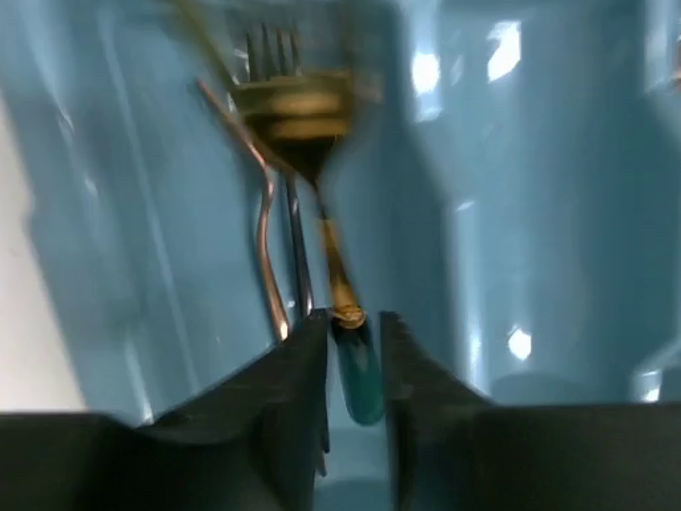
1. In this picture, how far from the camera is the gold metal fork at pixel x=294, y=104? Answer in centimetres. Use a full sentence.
From the lens, the gold metal fork at pixel x=294, y=104 is about 22.2cm away.
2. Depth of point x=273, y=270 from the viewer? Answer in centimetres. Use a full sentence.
The depth of point x=273, y=270 is 25.5cm.
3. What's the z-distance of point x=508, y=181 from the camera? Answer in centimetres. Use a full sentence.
From where the picture was taken, point x=508, y=181 is about 27.5cm away.
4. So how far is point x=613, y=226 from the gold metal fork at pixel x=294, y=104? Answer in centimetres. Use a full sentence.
The Euclidean distance from point x=613, y=226 to the gold metal fork at pixel x=294, y=104 measures 17.9cm.
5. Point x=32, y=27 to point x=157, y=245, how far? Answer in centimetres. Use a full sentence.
The vector from point x=32, y=27 to point x=157, y=245 has a length of 8.1cm.
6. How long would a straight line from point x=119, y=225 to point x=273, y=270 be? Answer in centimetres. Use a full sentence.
A straight line from point x=119, y=225 to point x=273, y=270 would be 10.0cm long.
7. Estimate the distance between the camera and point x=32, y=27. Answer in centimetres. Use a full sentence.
The depth at point x=32, y=27 is 13.6cm.
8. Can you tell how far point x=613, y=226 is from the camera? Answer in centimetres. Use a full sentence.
Point x=613, y=226 is at a depth of 27.0cm.
